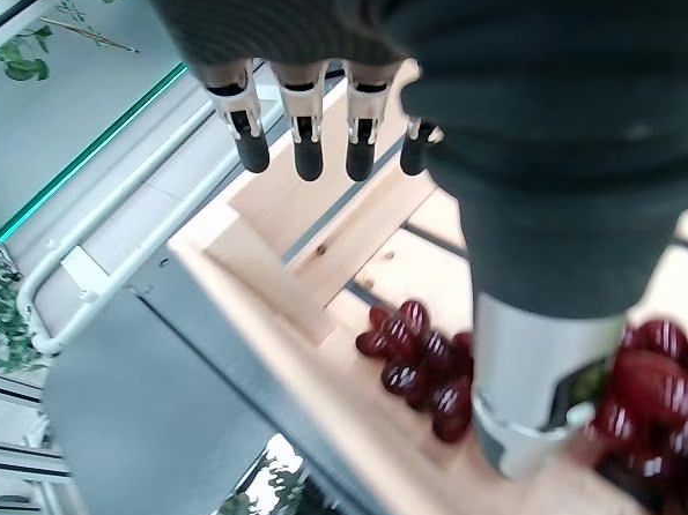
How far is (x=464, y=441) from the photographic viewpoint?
7.58 inches

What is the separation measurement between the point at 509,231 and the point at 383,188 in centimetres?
20.7

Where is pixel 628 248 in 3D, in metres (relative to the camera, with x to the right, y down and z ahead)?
(0.050, -0.001, 0.064)

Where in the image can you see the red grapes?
(423, 363)

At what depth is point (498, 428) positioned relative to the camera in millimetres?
104

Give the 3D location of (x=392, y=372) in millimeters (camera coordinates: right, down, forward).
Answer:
(28, 66, 202)

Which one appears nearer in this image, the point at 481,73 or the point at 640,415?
the point at 481,73

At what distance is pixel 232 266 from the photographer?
17.9 cm

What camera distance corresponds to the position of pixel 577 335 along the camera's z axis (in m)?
0.078

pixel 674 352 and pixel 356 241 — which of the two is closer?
pixel 674 352

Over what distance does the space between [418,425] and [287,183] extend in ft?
0.510

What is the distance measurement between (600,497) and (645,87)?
0.629ft

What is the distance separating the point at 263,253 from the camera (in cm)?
18.8

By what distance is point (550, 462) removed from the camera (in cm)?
17.5

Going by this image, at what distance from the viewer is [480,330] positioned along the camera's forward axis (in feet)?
0.310

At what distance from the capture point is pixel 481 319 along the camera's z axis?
0.091 m

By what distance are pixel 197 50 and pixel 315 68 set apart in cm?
4.3
